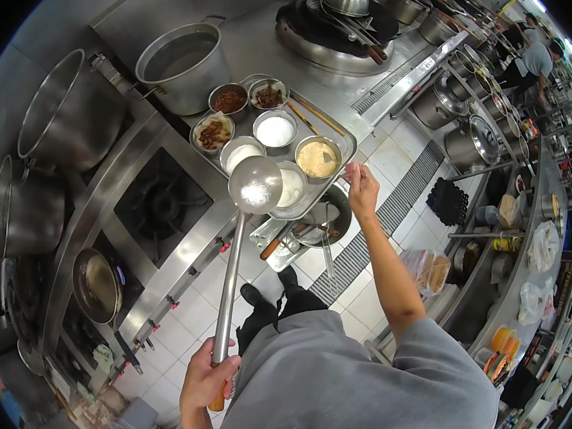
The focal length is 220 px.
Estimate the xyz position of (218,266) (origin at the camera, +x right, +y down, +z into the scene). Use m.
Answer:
(-0.437, 0.331, 1.352)

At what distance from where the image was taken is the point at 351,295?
1369mm

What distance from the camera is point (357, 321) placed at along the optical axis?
134.1 cm

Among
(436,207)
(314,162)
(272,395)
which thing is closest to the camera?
(272,395)

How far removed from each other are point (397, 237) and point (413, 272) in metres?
0.320

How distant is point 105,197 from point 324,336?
847 mm

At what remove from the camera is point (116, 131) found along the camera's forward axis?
0.546 m

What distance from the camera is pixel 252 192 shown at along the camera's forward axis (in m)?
0.503

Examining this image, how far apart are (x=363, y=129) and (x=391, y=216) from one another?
3.222 feet

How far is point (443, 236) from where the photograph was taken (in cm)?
143.1

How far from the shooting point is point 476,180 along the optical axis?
1520 mm

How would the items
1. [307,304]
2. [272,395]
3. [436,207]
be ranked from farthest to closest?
[436,207]
[307,304]
[272,395]

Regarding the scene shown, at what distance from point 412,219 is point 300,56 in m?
1.313

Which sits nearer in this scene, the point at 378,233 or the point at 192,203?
the point at 378,233

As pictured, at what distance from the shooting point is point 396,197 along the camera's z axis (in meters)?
1.450

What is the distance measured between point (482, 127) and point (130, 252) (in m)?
2.067

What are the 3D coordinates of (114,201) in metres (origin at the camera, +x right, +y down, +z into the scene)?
(-0.632, -0.061, 0.626)

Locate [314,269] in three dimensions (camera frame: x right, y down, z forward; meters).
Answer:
(0.187, 0.364, 1.413)

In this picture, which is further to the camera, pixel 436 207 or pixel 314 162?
pixel 436 207

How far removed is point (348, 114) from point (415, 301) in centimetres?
59.8

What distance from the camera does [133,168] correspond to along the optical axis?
25.30 inches

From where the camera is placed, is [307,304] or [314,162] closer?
[314,162]

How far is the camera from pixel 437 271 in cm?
110.2
